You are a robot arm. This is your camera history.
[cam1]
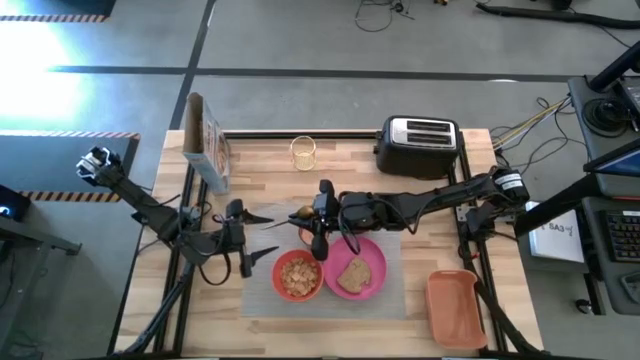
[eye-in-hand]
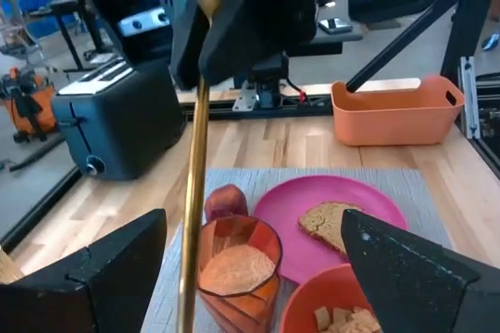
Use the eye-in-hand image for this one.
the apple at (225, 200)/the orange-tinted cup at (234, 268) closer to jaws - the orange-tinted cup
